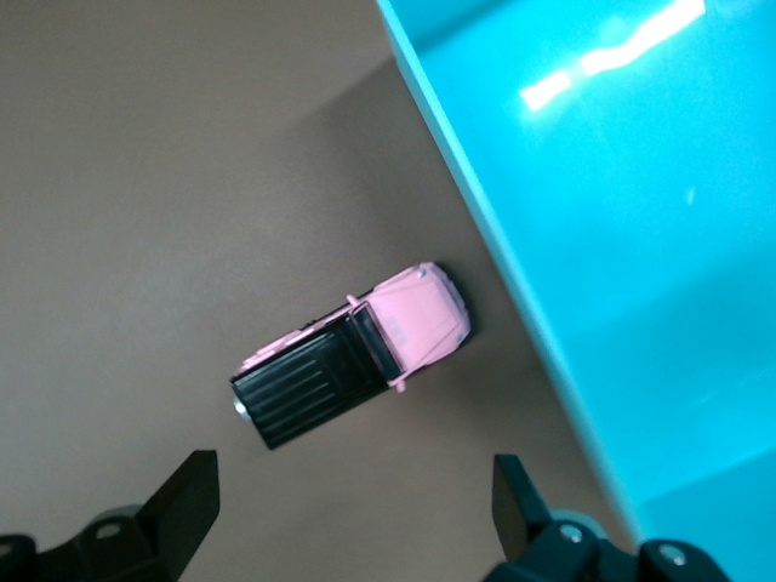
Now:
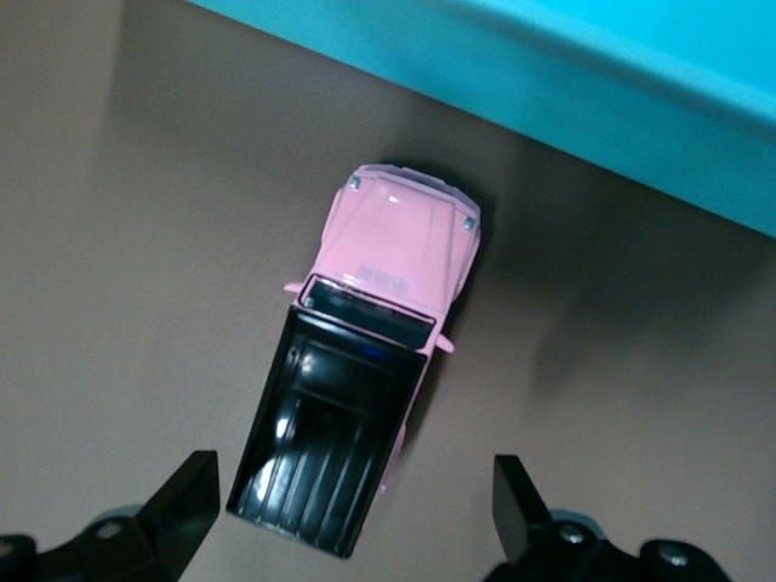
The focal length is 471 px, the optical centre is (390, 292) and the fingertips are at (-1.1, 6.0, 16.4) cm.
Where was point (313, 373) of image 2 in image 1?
[329, 349]
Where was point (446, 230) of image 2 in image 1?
[445, 333]
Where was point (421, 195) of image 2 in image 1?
[447, 306]
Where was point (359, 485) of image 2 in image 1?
[308, 420]
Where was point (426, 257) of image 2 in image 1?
[425, 337]
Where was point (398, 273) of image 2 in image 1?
[407, 333]
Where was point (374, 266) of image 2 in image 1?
[398, 320]
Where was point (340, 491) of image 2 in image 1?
[296, 416]
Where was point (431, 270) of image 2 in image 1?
[423, 345]
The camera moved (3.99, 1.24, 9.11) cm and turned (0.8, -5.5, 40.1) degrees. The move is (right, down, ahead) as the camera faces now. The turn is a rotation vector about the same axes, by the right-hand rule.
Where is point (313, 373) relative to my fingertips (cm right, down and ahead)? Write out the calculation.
Match in image 1: (329, 349)
Lens distortion: small
Without the rotation = (329, 349) rotated by (-0.8, 5.5, -40.1) degrees = (424, 366)
Shift in x = 424 - 313 = 111 px
Pixels from centre = 424 - 390 = 34 px
Depth = (focal length · move right - pixels from centre · move ahead) / shift = (471 · 3.99 - 34 · 9.11) / 111 = (1879.29 - 309.74) / 111 = 1569.55 / 111 = 14.1 cm
Right of the camera = (x - centre x) · depth / focal length = (313 - 390) · 14.1 / 471 = -2.3 cm
Down from the camera = (y - centre y) · depth / focal length = (373 - 292) · 14.1 / 471 = 2.4 cm
Offset = (right, down, depth) - fingertips = (-2.3, 2.4, 14.1) - (-1.1, 6.0, 16.4) = (-1.2, -3.6, -2.3) cm
If I closed now, would that point be between the fingertips? no
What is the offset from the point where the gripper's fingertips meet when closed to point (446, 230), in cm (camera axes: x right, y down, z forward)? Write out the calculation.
Match in image 1: (445, 333)
Lens distortion: small
Without the rotation = (445, 333) rotated by (-0.8, 5.5, -40.1) degrees = (504, 279)
Shift in x = 504 - 446 = 58 px
Pixels from centre = 504 - 390 = 114 px
Depth = (focal length · move right - pixels from centre · move ahead) / shift = (471 · 3.99 - 114 · 9.11) / 58 = (1879.29 - 1038.54) / 58 = 840.75 / 58 = 14.5 cm
Right of the camera = (x - centre x) · depth / focal length = (446 - 390) · 14.5 / 471 = 1.7 cm
Down from the camera = (y - centre y) · depth / focal length = (230 - 292) · 14.5 / 471 = -1.9 cm
Offset = (right, down, depth) - fingertips = (1.7, -1.9, 14.5) - (-1.1, 6.0, 16.4) = (2.8, -7.9, -1.9) cm
If I closed now, would that point be between the fingertips? no
